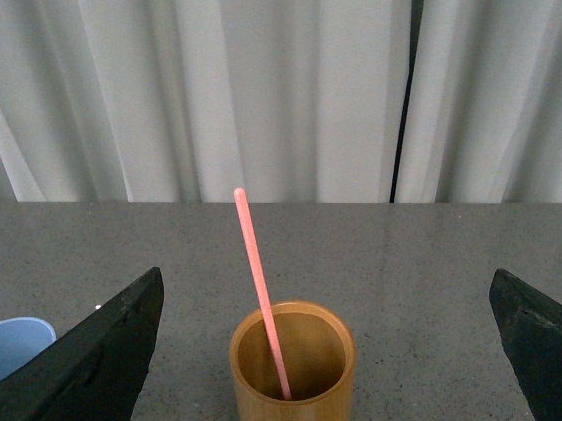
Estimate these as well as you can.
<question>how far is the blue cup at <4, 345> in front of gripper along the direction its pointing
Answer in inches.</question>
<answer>Roughly 5.0in.</answer>
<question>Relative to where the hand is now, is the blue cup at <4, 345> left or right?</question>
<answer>From what I can see, left.</answer>
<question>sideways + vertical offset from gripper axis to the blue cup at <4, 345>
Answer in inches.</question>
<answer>It's 8.9in to the left and 7.3in down in the gripper's frame.</answer>
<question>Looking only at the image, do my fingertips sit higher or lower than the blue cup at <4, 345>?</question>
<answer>The fingertips are higher in the image.</answer>
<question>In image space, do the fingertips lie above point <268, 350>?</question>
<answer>Yes.</answer>
